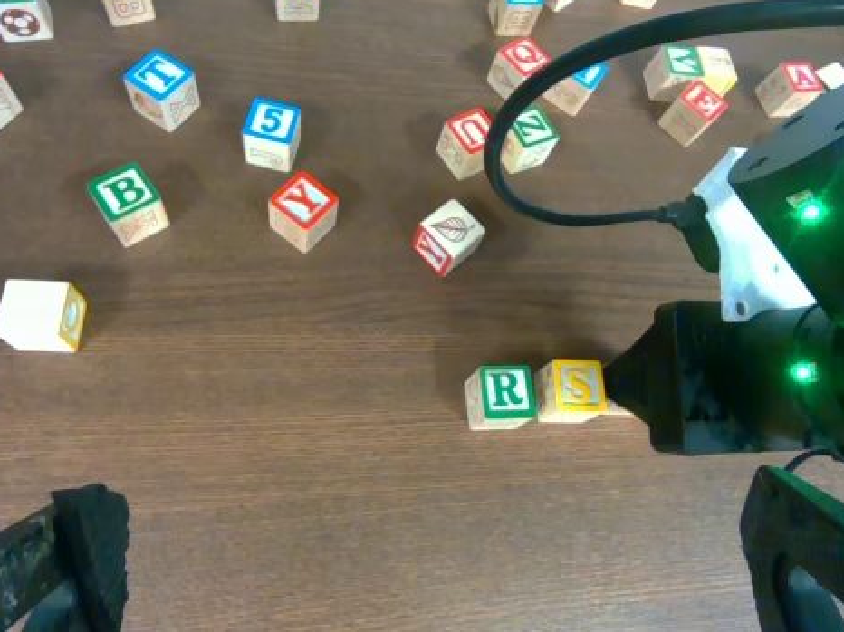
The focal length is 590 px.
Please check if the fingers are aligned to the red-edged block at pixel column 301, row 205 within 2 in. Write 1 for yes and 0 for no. 0
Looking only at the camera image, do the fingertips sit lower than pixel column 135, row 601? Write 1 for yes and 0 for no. 0.
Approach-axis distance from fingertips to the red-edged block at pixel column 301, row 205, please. ~26.5 cm.
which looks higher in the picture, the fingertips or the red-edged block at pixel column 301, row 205 The red-edged block at pixel column 301, row 205.
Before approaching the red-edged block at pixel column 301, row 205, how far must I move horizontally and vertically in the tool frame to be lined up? 6.7 cm to the left; 2.6 cm down.
